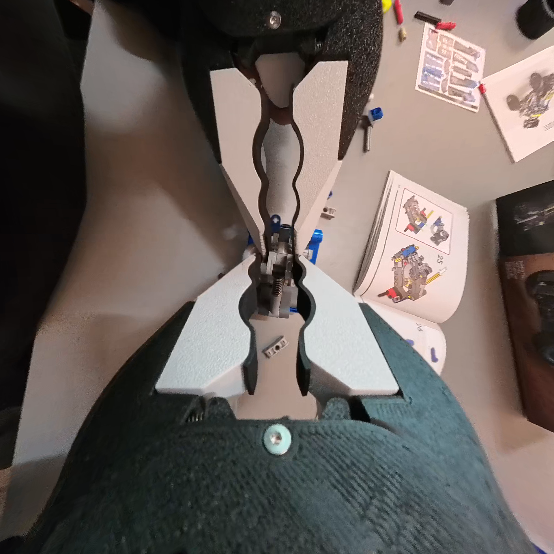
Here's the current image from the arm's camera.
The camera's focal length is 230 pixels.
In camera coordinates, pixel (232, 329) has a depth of 81 mm.
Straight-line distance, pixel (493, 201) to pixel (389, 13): 234 mm.
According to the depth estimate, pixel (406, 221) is 236 mm from the camera.
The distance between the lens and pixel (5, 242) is 142 mm.
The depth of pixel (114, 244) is 190 mm.
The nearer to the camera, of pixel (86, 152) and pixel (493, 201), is pixel (86, 152).
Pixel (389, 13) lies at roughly 248 mm from the camera.
